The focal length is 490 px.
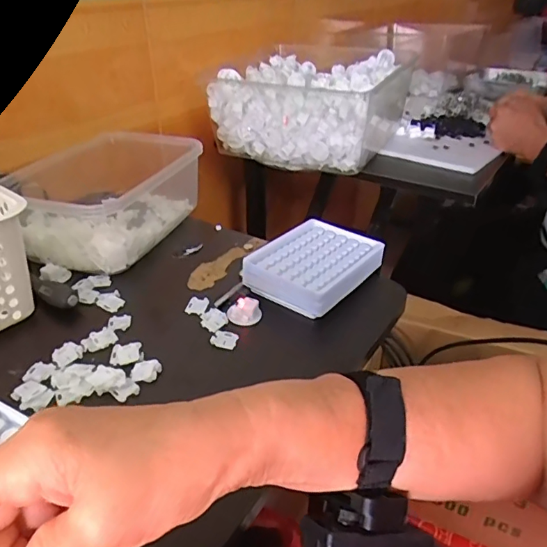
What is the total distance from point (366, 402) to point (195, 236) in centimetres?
40.6

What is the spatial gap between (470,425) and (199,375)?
8.85 inches

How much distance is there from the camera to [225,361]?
1.422ft

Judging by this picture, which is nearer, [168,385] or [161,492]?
[161,492]

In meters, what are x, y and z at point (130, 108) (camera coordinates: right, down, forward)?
(-0.230, -0.265, 0.788)

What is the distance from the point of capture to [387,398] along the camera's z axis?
0.874 feet

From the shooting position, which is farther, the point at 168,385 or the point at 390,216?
the point at 390,216

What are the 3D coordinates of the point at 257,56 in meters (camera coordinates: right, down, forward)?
(-0.031, -0.407, 0.920)

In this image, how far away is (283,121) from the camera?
0.76 metres

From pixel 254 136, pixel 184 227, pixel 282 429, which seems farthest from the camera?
pixel 254 136

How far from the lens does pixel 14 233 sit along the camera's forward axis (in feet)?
1.41

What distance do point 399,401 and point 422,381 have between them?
0.03 metres

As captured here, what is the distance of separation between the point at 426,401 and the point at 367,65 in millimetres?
745

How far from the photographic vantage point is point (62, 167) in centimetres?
72.4

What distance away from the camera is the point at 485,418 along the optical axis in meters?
0.28

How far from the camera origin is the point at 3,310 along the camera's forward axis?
1.471 feet

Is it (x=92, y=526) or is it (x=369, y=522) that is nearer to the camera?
(x=92, y=526)

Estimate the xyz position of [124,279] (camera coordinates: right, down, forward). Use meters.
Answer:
(-0.164, 0.007, 0.541)

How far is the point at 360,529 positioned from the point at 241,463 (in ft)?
0.27

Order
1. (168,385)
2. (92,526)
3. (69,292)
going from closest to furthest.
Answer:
(92,526) < (168,385) < (69,292)

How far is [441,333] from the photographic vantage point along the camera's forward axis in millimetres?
703

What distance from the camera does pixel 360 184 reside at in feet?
2.94

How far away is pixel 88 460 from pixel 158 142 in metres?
0.54
